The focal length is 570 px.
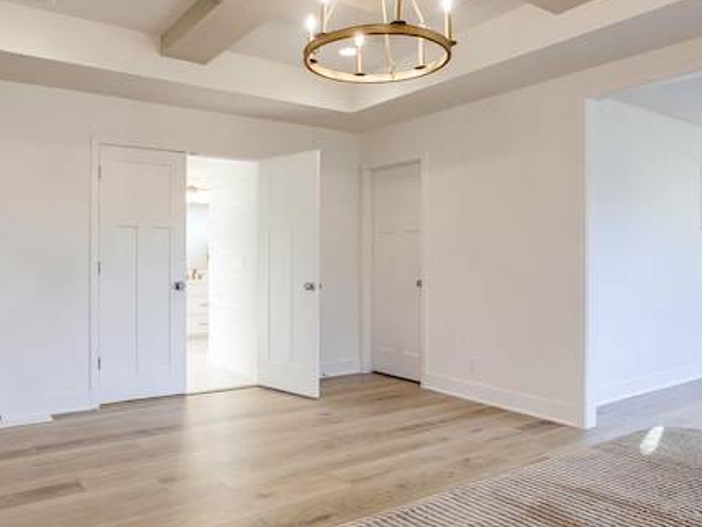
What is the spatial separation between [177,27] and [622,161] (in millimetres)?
3925

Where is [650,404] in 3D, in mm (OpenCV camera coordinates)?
(2457, 1173, 5030)

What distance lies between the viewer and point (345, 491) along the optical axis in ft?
9.49

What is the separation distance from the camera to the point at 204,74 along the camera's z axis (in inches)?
169

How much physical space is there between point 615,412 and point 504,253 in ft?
4.95

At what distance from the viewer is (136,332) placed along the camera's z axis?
180 inches

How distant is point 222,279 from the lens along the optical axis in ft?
20.8

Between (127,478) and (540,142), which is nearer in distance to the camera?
(127,478)

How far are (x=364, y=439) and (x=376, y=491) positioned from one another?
0.86 metres

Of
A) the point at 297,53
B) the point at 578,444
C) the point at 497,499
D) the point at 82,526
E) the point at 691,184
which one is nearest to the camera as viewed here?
the point at 497,499

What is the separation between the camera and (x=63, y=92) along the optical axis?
420 centimetres

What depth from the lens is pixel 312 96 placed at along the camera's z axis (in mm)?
4996

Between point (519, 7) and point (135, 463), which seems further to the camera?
point (519, 7)

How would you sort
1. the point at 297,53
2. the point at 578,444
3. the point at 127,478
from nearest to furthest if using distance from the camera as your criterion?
the point at 127,478
the point at 578,444
the point at 297,53

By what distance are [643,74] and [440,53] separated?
141 centimetres

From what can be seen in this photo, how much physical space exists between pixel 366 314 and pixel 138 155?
2.82 meters

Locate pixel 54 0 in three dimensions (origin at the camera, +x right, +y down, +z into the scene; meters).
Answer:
(-1.88, -1.67, 3.42)

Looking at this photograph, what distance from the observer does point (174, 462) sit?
321 cm

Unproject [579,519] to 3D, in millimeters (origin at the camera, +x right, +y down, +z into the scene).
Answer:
(454, 515, 1201)

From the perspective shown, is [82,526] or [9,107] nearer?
[82,526]

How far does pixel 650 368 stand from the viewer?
5.58 m

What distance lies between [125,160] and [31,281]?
4.03 feet

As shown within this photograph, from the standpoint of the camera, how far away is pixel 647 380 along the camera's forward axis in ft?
18.1
